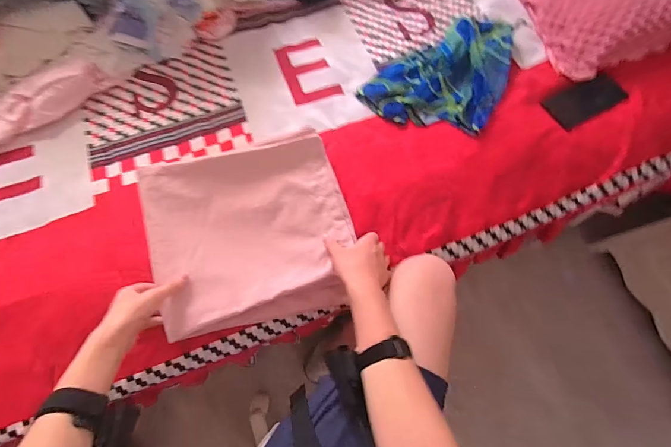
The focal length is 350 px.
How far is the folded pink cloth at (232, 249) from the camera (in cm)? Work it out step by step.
Opposite edges: (149, 261), (350, 217)
True size ≈ 35.4 cm
Apparent size = √((350 − 149)² + (261 − 217)²) = 206 px
Distance from the camera = focal length × true size ÷ apparent size = 350 × 35.4 ÷ 206 = 60.1 cm
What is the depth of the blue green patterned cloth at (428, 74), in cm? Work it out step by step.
Opposite edges: (357, 91), (505, 91)
True size ≈ 30.4 cm
Apparent size = 505 − 357 = 148 px
Distance from the camera = focal length × true size ÷ apparent size = 350 × 30.4 ÷ 148 = 71.9 cm
